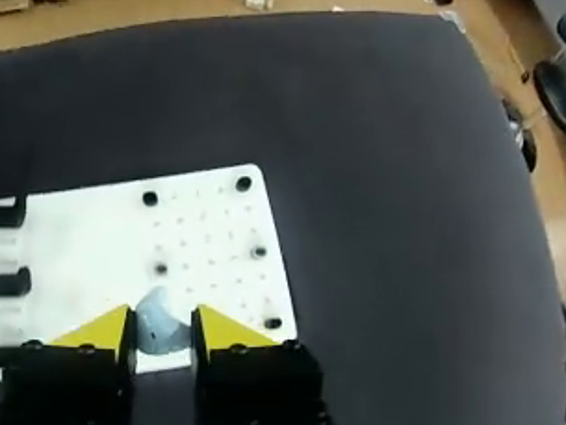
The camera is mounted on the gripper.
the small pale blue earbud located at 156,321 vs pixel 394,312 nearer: small pale blue earbud located at 156,321
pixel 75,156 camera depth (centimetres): 30.9
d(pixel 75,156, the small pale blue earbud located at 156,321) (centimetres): 26.8
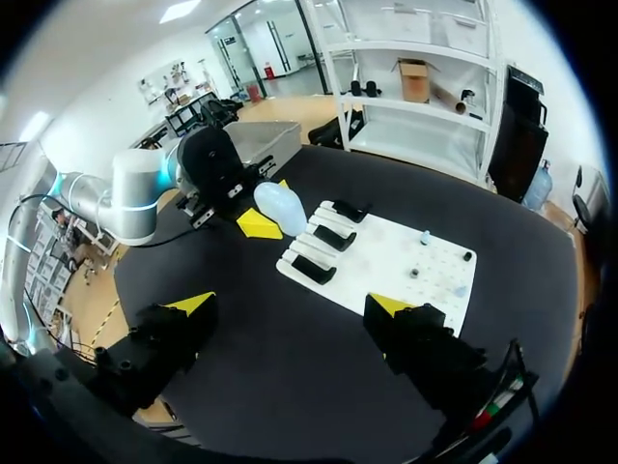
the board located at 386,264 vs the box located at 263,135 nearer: board
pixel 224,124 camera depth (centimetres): 227.3
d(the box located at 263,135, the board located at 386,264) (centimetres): 54.7
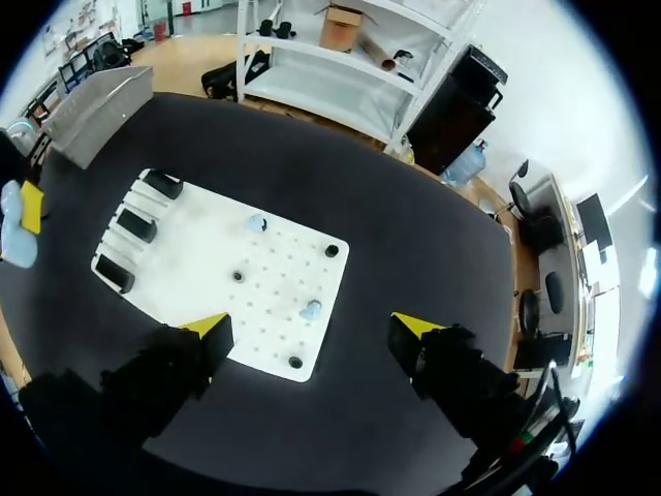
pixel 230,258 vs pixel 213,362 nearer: pixel 213,362
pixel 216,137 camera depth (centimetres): 27.1
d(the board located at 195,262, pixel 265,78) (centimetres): 167.3
